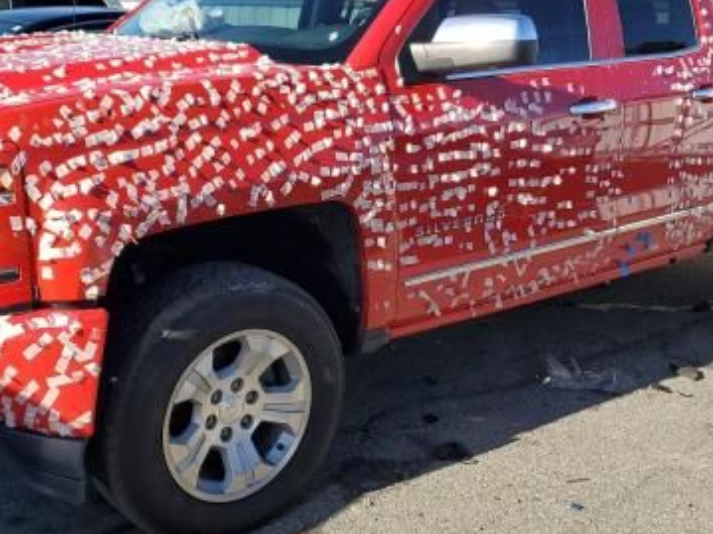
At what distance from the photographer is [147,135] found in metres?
2.86

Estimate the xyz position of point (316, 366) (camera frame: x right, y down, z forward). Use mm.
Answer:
(-130, 320, 3359)

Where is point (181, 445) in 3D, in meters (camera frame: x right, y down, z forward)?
(-0.53, 0.54, 3.11)

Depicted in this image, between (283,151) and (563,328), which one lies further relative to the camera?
(563,328)

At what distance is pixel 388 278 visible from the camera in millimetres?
3538

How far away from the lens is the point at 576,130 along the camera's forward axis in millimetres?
4030

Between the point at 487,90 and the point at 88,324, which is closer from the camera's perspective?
the point at 88,324

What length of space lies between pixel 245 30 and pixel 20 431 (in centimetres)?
177

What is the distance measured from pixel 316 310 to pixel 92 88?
3.27 ft

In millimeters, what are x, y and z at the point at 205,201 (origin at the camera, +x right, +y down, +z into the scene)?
(-433, -189, 2941)

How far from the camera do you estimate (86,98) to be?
2.81m

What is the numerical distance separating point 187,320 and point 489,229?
1329 mm

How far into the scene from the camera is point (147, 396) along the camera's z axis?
9.64 ft

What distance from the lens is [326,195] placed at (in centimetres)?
323

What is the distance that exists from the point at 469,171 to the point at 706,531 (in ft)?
4.71

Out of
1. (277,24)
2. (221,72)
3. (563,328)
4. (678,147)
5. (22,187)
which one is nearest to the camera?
(22,187)

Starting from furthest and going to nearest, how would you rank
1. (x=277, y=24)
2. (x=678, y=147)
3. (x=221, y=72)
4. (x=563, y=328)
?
(x=563, y=328) > (x=678, y=147) > (x=277, y=24) > (x=221, y=72)

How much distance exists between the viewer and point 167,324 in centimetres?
296

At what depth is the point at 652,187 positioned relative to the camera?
4.48 m

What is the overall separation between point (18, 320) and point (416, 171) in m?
1.41

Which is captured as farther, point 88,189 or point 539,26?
point 539,26

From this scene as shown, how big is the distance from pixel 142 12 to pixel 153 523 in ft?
7.57

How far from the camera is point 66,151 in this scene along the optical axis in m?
2.71
